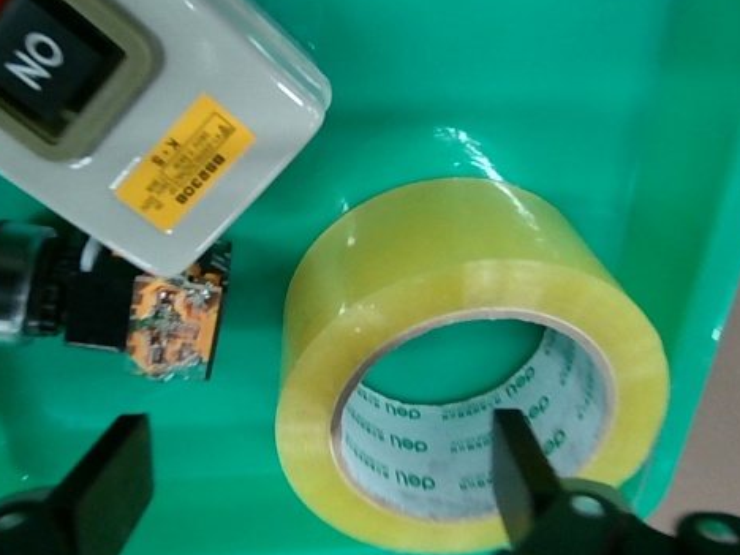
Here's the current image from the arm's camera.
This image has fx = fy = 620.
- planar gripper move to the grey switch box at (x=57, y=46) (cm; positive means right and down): [-4.5, -9.4]
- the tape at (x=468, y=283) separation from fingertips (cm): 5.6
